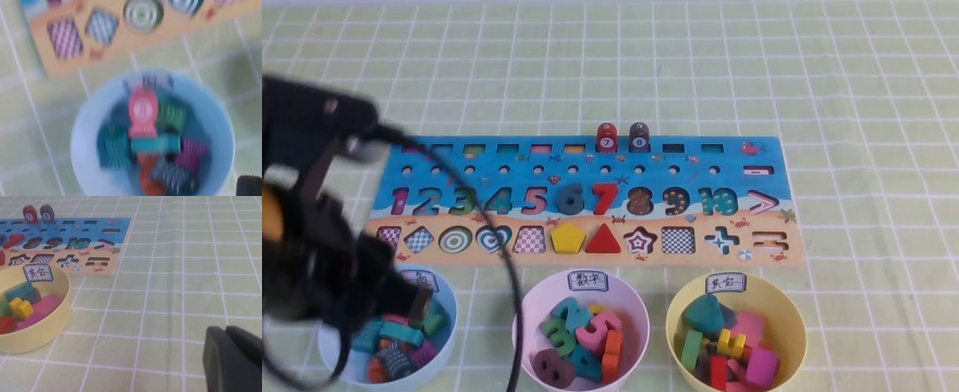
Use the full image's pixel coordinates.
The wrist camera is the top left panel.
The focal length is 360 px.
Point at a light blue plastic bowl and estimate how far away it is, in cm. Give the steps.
Position in the image: (87, 161)
Endpoints: (70, 147), (234, 147)
Span in the image = 234 − 70 = 164 px
True span ≈ 11.8 cm
Depth = focal length × true span / span in the image = 360 × 11.8 / 164 = 25.9 cm
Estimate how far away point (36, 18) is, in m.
0.32
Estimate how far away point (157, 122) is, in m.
0.29
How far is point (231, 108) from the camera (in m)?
0.31
